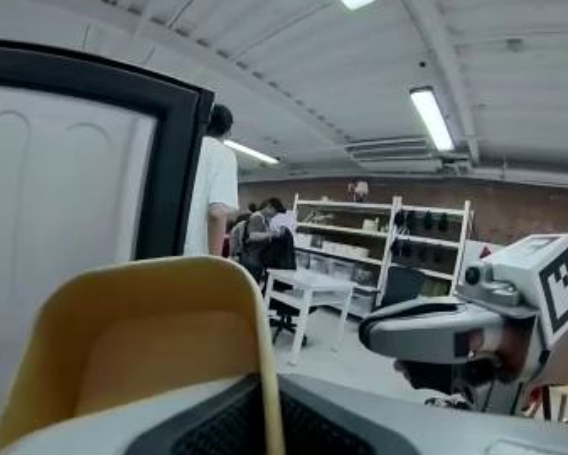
| viewer distance to pixel (272, 176) (m) | 5.1 |
| closer one (pixel (118, 224), pixel (341, 172)) | pixel (118, 224) |
| Euclidean distance pixel (118, 224) to pixel (341, 172) (m) | 4.7 |
| closest between pixel (405, 211) and pixel (349, 76) | pixel (349, 76) |
| range to pixel (371, 299) (m) | 3.6 |
